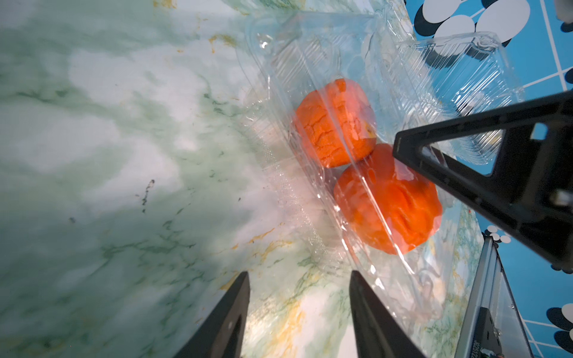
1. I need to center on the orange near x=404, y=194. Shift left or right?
Right, no doubt.
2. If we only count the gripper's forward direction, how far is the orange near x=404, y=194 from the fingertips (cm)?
4.5 cm.
